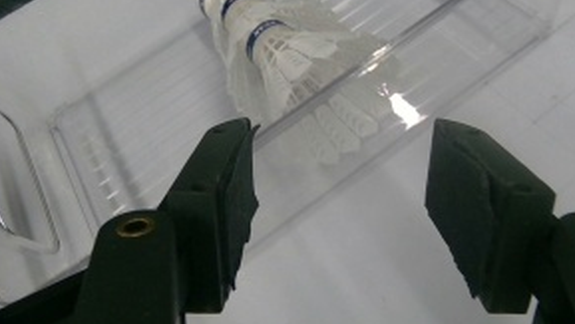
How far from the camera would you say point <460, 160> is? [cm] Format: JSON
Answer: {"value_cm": 8.6}
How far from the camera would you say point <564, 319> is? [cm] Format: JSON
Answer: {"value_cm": 6.4}
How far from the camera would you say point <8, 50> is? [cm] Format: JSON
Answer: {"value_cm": 30.9}
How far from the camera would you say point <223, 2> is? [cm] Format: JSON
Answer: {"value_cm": 22.4}
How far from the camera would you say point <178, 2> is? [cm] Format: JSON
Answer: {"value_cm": 28.8}
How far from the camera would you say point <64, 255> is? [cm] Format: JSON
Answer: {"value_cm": 22.5}
